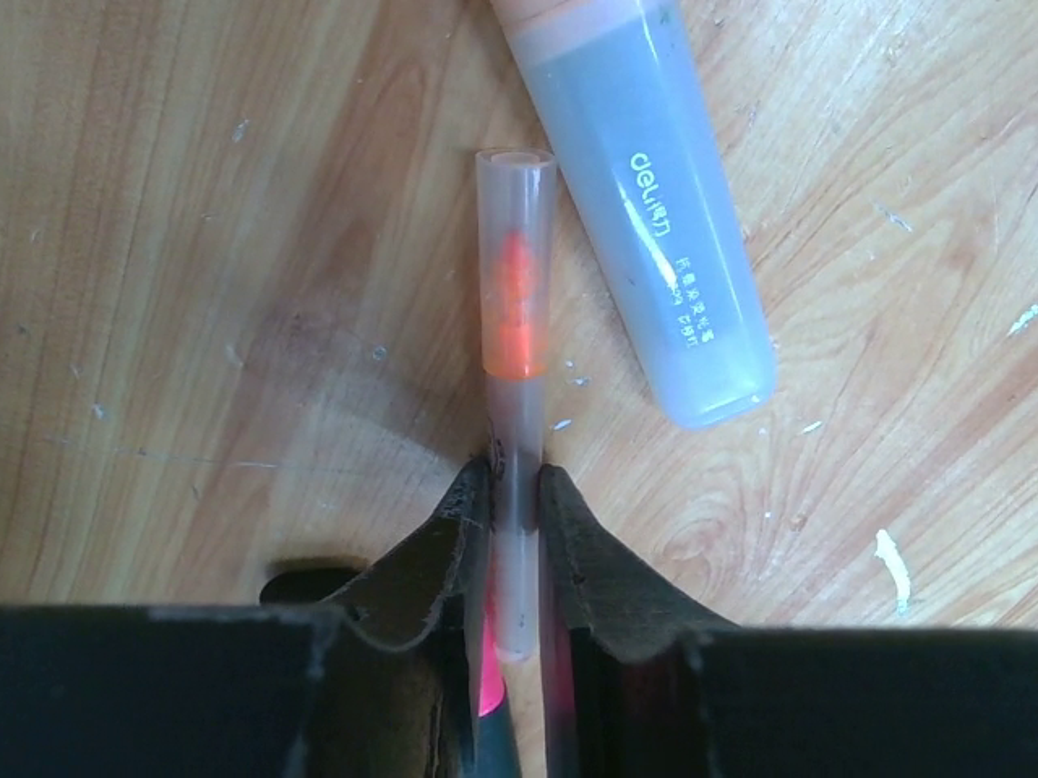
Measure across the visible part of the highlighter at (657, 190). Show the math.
Actual size ~ 2.3 cm
Endpoints: (582, 221), (722, 165)
Apparent size = sqrt((722 - 582)**2 + (221 - 165)**2) = 151 px
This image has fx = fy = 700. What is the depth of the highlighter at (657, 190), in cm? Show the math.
Depth = focal length * actual size / apparent size = 700 * 2.3 / 151 = 10.7 cm
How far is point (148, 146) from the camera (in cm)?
11.2
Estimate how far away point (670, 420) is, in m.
0.137
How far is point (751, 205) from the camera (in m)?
0.125
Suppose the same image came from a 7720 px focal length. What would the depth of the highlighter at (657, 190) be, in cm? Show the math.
Depth = focal length * actual size / apparent size = 7720 * 2.3 / 151 = 117.6 cm
